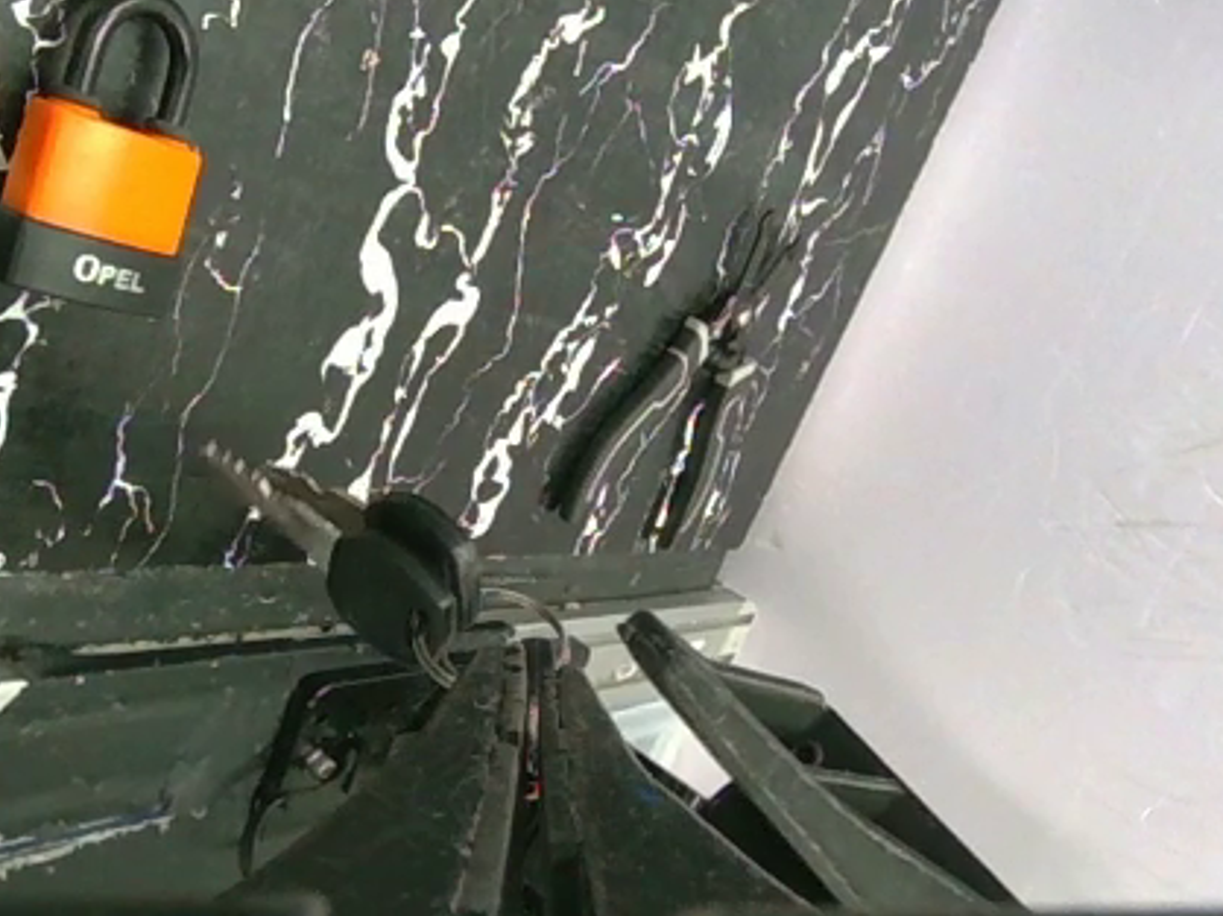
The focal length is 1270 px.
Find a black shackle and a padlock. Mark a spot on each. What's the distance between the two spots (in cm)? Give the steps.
Black shackle: pixel (127, 7), depth ~ 27.8 cm
Padlock: pixel (92, 212), depth ~ 28.3 cm
Difference in the image plane ~ 4.5 cm
Depth difference = 28.3 - 27.8 = 0.5 cm
Distance = sqrt(difference in the image plane**2 + depth difference**2) = sqrt(4.5**2 + 0.5**2) = 4.5 cm
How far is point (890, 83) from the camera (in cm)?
60.2
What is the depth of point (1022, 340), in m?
0.681
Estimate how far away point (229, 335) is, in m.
0.362
